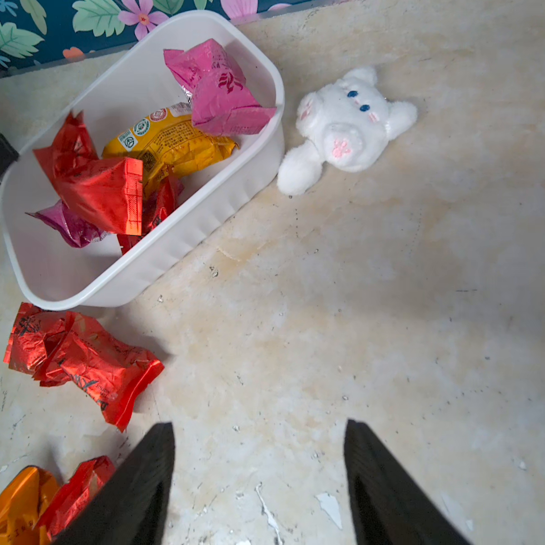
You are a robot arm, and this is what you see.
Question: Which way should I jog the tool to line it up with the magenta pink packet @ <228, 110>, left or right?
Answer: Left.

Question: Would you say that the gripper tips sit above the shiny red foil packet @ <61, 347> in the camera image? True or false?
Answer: False.

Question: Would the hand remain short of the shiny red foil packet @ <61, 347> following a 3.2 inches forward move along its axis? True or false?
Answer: True.

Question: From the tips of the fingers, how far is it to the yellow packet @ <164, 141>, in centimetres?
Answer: Around 21.5 centimetres.

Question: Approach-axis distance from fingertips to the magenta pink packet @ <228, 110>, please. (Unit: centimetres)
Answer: Around 16.5 centimetres.

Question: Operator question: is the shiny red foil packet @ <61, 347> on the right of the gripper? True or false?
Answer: False.

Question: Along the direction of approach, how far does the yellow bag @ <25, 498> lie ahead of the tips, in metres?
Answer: Around 0.069 metres.

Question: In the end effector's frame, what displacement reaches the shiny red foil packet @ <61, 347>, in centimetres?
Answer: 14.3 centimetres left / 6.8 centimetres down / 12.1 centimetres forward.

